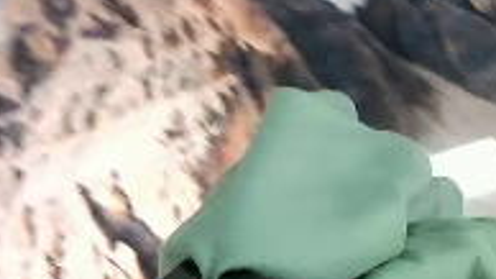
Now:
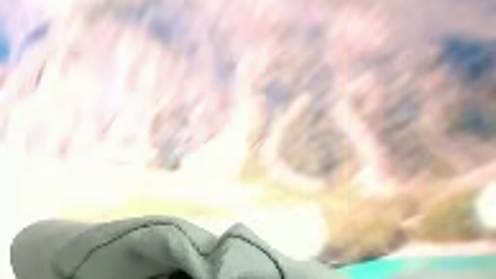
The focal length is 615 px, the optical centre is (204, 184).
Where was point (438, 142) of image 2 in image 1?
out of view
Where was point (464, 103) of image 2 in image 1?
out of view
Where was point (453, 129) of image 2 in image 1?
out of view
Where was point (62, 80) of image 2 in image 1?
[139, 101]
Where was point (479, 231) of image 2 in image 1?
out of view
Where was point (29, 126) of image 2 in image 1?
[115, 155]
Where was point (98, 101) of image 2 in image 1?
[178, 112]
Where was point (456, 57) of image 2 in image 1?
out of view
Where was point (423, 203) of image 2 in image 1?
out of view
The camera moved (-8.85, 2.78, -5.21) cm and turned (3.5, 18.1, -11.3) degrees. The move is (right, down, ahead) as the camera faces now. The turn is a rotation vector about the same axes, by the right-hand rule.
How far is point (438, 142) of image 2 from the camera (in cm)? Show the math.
Match in image 1: out of view, so can't triangulate
Estimated depth ≈ 69.9 cm
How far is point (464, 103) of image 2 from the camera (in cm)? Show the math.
Match in image 1: out of view, so can't triangulate
Estimated depth ≈ 73.6 cm
